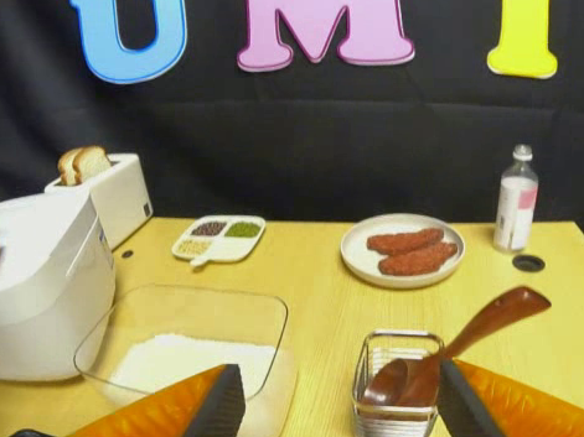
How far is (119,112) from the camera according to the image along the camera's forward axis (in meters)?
0.86

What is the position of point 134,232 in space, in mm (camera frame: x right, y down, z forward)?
(-346, 37, 829)

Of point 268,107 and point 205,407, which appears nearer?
point 205,407

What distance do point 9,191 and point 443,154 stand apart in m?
1.17

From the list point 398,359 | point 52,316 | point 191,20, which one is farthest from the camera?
point 191,20

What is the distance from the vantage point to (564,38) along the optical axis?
63.2 cm

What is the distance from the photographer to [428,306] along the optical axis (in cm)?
52.2

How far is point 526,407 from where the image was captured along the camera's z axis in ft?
0.31

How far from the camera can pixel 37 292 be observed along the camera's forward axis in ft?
1.16

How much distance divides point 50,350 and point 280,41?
0.73 meters

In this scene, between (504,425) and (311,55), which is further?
(311,55)

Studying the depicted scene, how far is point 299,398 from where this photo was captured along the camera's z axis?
1.314ft

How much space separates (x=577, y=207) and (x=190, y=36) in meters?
1.02

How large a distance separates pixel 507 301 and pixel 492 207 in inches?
26.74

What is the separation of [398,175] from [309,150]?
8.06 inches

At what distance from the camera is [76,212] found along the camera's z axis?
0.49 m

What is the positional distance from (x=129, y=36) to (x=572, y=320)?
3.358 ft

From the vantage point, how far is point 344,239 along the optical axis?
26.58 inches

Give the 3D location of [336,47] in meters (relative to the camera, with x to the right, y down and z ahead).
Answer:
(0.083, -0.391, 0.736)

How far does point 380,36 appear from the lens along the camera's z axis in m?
0.71

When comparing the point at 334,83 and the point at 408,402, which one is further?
the point at 334,83

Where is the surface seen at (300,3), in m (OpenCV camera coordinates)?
(0.006, -0.490, 0.697)

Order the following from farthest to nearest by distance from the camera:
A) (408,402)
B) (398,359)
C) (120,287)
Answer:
(120,287) → (398,359) → (408,402)
